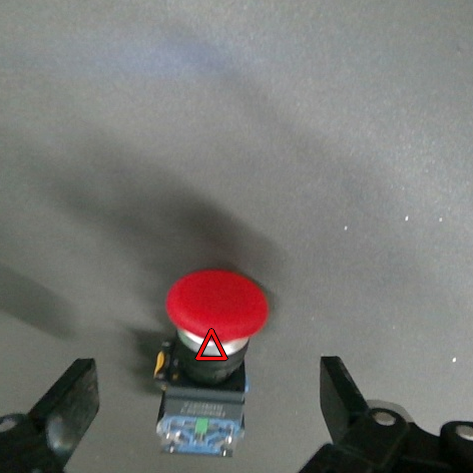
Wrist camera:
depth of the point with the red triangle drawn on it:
0.14 meters
